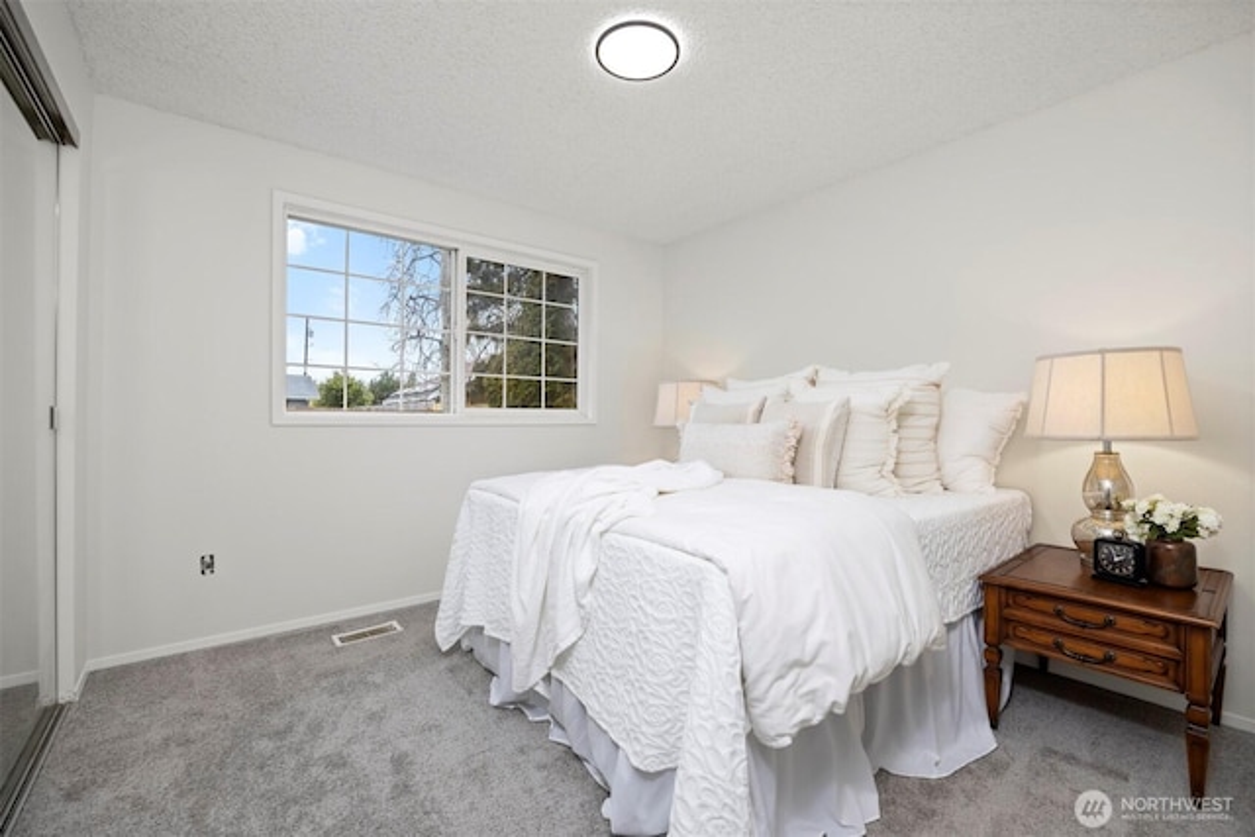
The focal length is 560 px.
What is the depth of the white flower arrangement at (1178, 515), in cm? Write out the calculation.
Opposite edges: (1124, 520), (1221, 519)
Physical size ≈ 30.5 cm
Size in pixels = sqrt((1221 - 1124)^2 + (520 - 519)^2) = 97 px
Distance = focal length * physical size / size in pixels = 560 * 30.5 / 97 = 176.1 cm
